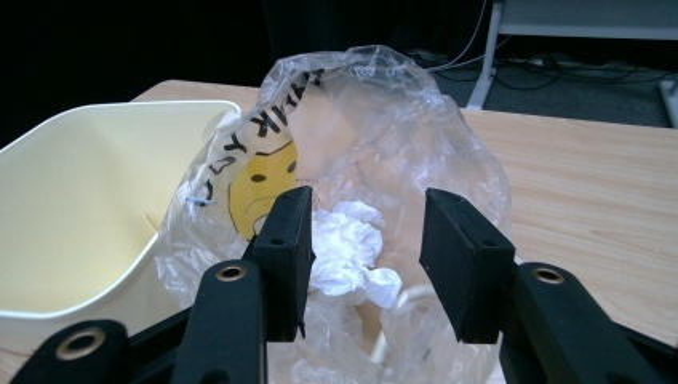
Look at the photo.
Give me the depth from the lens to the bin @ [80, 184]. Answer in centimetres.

27 cm.

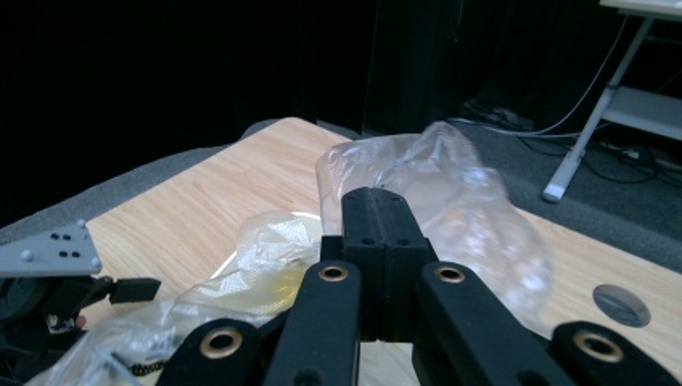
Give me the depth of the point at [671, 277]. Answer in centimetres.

38 cm.

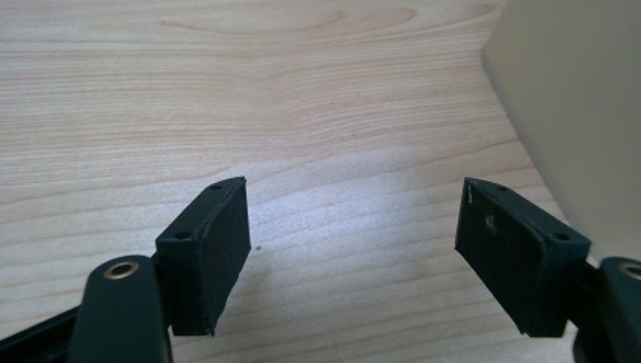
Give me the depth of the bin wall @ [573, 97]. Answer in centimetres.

12 cm.

